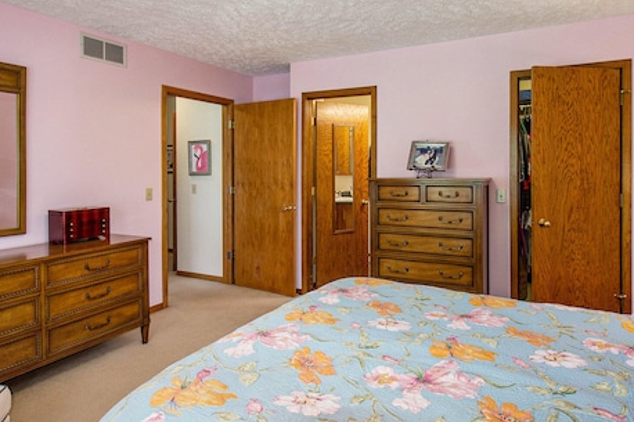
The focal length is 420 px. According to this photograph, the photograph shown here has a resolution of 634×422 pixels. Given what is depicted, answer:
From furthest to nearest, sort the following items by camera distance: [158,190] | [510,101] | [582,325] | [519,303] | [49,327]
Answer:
[158,190], [510,101], [49,327], [519,303], [582,325]

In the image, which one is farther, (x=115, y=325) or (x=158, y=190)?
(x=158, y=190)

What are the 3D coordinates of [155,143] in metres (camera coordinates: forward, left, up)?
(4.17, 1.57, 0.67)

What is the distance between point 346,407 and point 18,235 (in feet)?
9.75

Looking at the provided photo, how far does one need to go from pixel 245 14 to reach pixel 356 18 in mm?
837

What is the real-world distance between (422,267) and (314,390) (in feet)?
7.90

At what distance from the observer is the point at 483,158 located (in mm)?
3645

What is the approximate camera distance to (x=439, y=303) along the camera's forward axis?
6.80ft

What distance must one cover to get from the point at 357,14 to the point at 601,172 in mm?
2166

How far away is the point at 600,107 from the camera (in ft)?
9.93

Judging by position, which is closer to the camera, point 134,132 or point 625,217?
point 625,217

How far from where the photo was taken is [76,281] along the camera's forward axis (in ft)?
9.59

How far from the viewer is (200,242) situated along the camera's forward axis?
5474 mm

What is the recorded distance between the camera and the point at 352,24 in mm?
3272

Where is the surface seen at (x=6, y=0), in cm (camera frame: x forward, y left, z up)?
(289, 212, 144)

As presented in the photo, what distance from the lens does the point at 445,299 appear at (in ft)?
7.01

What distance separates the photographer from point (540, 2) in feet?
9.22

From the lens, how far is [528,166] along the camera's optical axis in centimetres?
384

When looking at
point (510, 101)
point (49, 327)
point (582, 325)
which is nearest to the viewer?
point (582, 325)

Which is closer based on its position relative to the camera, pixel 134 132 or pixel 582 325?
pixel 582 325

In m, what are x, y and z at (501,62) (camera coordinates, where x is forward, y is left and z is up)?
(3.51, -1.60, 1.28)

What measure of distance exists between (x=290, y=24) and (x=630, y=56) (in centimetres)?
264

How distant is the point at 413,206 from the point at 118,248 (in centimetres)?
230
